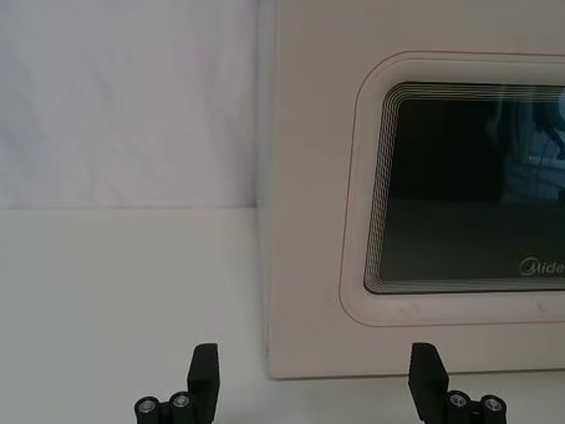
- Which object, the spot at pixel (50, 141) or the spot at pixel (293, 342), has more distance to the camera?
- The spot at pixel (50, 141)
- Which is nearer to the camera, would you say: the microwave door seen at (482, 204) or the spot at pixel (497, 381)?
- The microwave door seen at (482, 204)
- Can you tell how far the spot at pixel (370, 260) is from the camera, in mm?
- 280 millimetres
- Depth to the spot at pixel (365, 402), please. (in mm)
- 304 millimetres
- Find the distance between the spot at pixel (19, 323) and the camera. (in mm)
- 370 millimetres
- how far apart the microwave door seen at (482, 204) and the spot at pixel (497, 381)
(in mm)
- 126 millimetres
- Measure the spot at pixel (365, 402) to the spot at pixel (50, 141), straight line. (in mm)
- 419 millimetres
